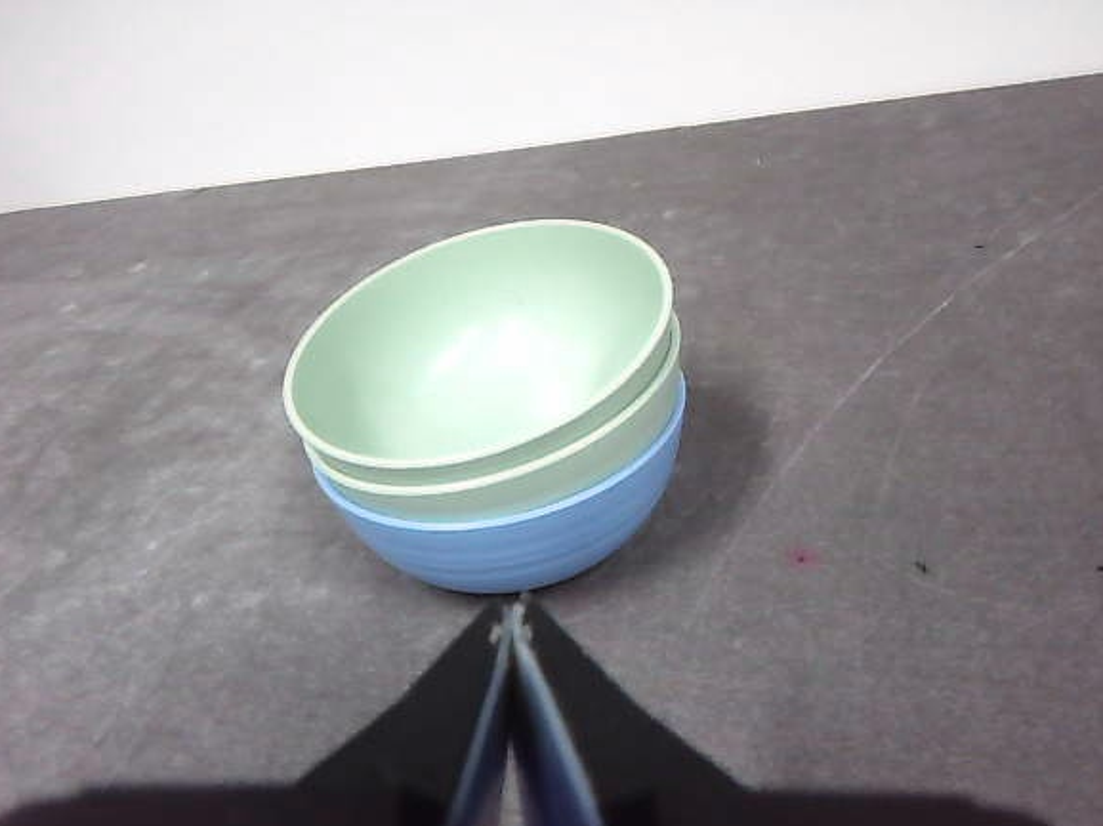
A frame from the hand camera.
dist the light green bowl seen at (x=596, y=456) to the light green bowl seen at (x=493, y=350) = 0.127 m
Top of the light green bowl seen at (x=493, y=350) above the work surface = 0.093 m
